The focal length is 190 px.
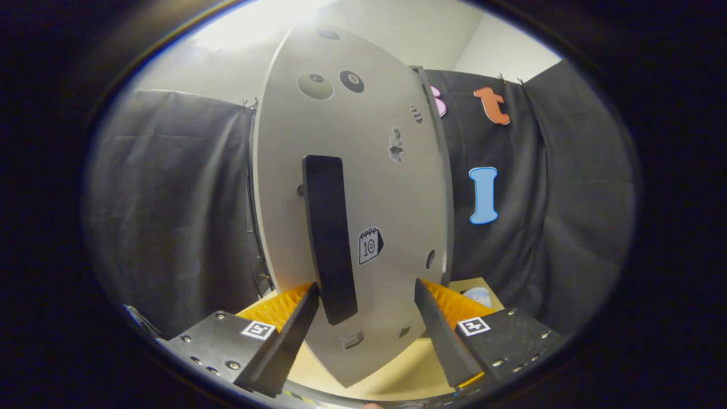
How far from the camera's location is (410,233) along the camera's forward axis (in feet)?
0.840

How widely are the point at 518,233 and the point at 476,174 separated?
0.410 metres

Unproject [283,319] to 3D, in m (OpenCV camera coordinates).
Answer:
(-0.050, 0.073, 0.084)

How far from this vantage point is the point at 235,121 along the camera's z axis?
0.754 metres

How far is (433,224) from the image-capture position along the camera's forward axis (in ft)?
1.018

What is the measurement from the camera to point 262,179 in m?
0.115

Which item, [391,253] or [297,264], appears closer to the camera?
[297,264]

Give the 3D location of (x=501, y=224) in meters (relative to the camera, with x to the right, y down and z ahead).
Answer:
(0.624, 0.068, 0.710)

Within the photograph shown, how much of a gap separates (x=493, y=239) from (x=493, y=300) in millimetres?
331

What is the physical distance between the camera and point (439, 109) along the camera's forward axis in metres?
0.675

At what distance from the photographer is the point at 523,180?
2.117ft

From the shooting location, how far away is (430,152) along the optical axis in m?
0.308

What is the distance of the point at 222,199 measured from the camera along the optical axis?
2.496 feet

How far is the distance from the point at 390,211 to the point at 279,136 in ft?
0.504

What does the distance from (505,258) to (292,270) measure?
0.991m

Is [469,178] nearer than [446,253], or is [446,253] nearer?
[446,253]

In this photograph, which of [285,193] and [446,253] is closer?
[285,193]

